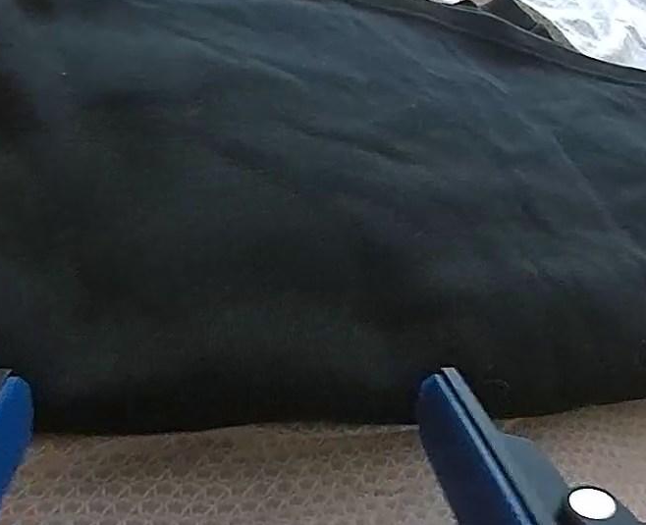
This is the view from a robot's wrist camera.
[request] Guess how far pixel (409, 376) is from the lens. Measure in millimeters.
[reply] 148 millimeters.
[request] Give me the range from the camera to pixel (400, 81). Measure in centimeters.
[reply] 23.6 centimeters.
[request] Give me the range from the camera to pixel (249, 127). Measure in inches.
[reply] 7.0 inches.
